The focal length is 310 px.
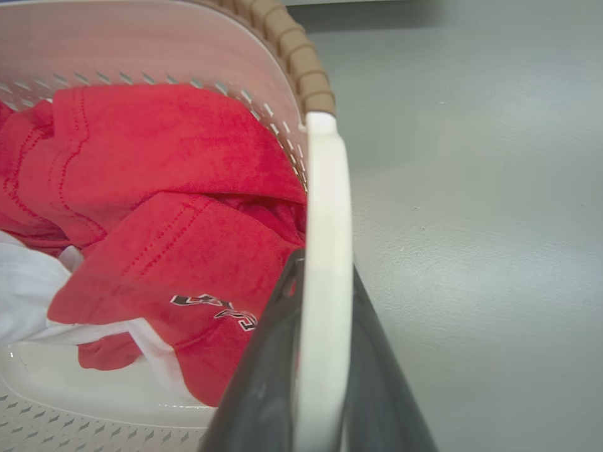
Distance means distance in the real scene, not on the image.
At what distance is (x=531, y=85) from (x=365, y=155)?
0.135 metres

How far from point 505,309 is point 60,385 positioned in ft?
1.085

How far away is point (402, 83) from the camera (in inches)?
9.48

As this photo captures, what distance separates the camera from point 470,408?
0.199m

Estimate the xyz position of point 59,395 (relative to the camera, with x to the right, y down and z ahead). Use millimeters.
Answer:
(-177, 124, 226)

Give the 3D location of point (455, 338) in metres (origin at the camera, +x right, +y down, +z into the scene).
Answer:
(0.112, 0.082, 0.210)

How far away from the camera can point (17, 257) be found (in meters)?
0.147

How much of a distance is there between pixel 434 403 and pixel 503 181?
171 millimetres

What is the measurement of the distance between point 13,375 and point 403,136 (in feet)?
1.107

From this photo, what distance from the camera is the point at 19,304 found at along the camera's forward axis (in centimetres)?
16.0

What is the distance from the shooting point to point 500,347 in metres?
0.202

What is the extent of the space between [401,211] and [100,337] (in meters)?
0.213

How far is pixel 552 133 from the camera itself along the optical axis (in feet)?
0.703

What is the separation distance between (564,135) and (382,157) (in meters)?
0.134

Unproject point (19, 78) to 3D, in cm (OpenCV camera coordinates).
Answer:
(-14.0, -7.3, 16.5)

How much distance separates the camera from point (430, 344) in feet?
0.696

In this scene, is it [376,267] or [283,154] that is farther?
[376,267]

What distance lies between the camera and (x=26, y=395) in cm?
22.5

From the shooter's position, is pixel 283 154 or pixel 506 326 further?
pixel 506 326

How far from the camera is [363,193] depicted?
0.234 metres

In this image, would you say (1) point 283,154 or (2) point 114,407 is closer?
(1) point 283,154
